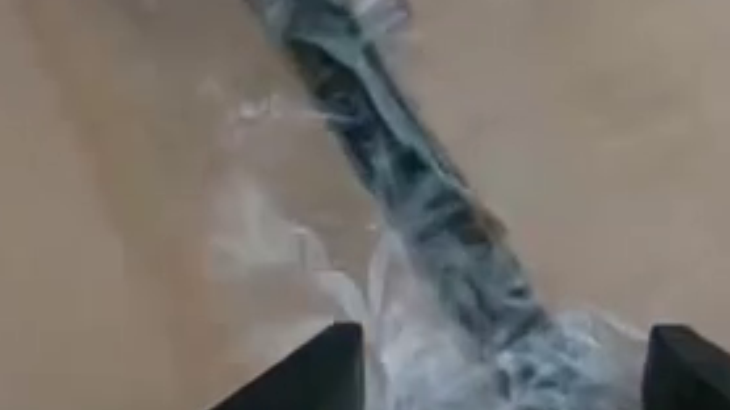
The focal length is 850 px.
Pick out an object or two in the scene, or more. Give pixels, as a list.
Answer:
- crumpled clear tape [418,258]

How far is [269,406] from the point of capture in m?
0.080

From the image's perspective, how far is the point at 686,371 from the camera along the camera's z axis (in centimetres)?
8.8

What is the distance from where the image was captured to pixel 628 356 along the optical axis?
143 mm

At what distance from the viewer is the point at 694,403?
0.086 metres
